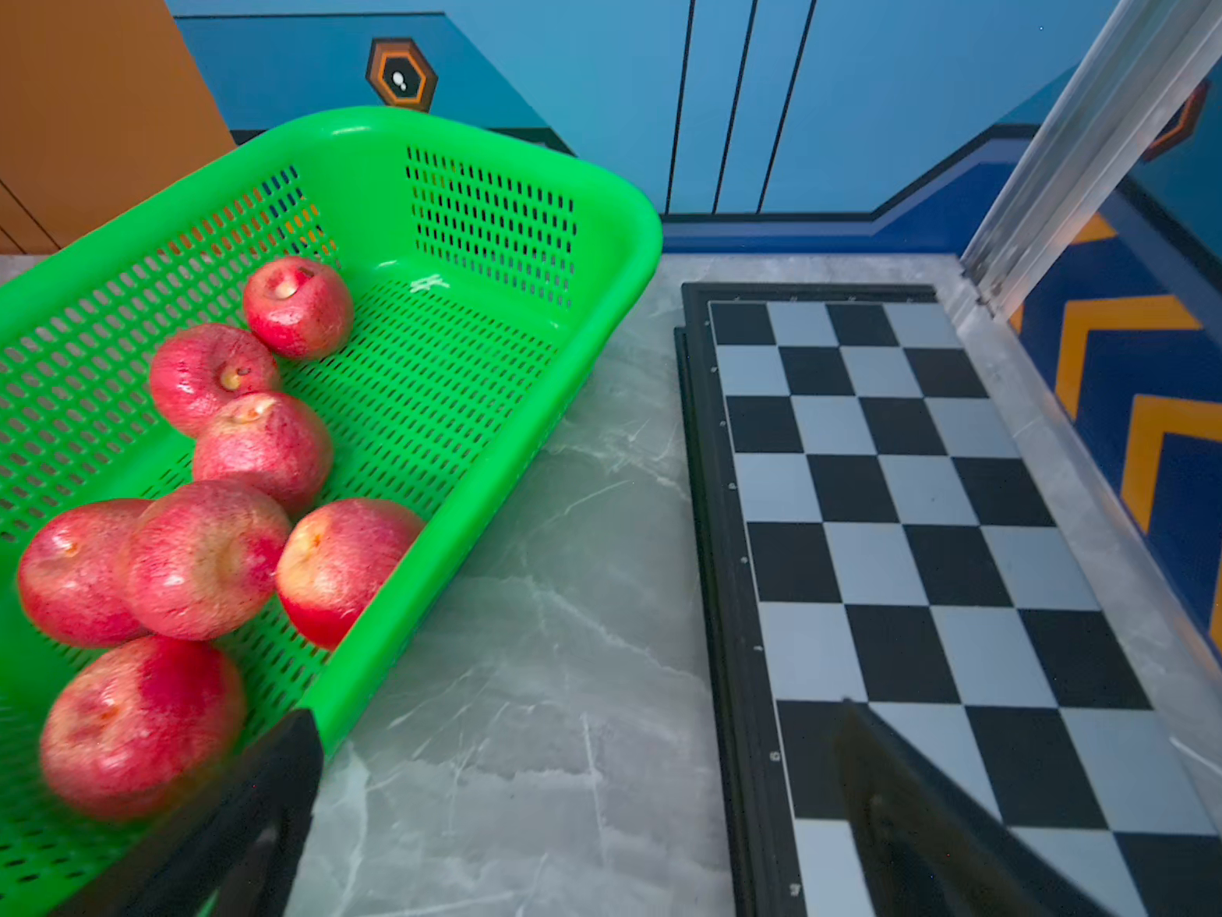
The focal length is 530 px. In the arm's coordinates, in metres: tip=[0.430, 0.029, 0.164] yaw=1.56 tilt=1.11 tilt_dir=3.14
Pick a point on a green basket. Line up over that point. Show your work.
Green basket: pixel (493, 246)
Going straight down, the gripper lands at: (590, 808)
Gap right in the picture ≈ -0.062 m
Gap up in the picture ≈ 0.297 m
Picture right, in the arm's axes = (cos(yaw), sin(yaw)) = (cos(1.56), sin(1.56)) = (0.011, 1.000)
Picture up, in the arm's axes = (-sin(yaw), cos(yaw)) = (-1.000, 0.011)
Move = gap right × picture right + gap up × picture up = -0.062 × (0.011, 1.000) + 0.297 × (-1.000, 0.011) = (-0.298, -0.059) m
New position = tip + move = (0.430, 0.029) + (-0.298, -0.059) = (0.132, -0.030) m
Length of the move = √((-0.298)² + (-0.059)²) = 0.304 m
Lined up to begin with (within 0.02 m)? 0.304 ≥ 0.02, so no
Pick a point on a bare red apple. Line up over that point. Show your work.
Bare red apple: pixel (145, 720)
Going straight down, the gripper lands at: (590, 808)
Gap right in the picture ≈ -0.158 m
Gap up in the picture ≈ 0.020 m
Picture right, in the arm's axes = (cos(yaw), sin(yaw)) = (cos(1.56), sin(1.56)) = (0.011, 1.000)
Picture up, in the arm's axes = (-sin(yaw), cos(yaw)) = (-1.000, 0.011)
Move = gap right × picture right + gap up × picture up = -0.158 × (0.011, 1.000) + 0.020 × (-1.000, 0.011) = (-0.022, -0.158) m
New position = tip + move = (0.430, 0.029) + (-0.022, -0.158) = (0.408, -0.129) m
Length of the move = √((-0.022)² + (-0.158)²) = 0.160 m
Lined up to begin with (within 0.02 m)? 0.160 ≥ 0.02, so no
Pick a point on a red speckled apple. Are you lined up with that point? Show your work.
Red speckled apple: pixel (72, 596)
Going straight down, the gripper lands at: (590, 808)
Gap right in the picture ≈ -0.210 m
Gap up in the picture ≈ 0.063 m
Picture right, in the arm's axes = (cos(yaw), sin(yaw)) = (cos(1.56), sin(1.56)) = (0.011, 1.000)
Picture up, in the arm's axes = (-sin(yaw), cos(yaw)) = (-1.000, 0.011)
Move = gap right × picture right + gap up × picture up = -0.210 × (0.011, 1.000) + 0.063 × (-1.000, 0.011) = (-0.065, -0.209) m
New position = tip + move = (0.430, 0.029) + (-0.065, -0.209) = (0.365, -0.180) m
Length of the move = √((-0.065)² + (-0.209)²) = 0.219 m
Lined up (within 0.02 m)? 0.219 ≥ 0.02, so no
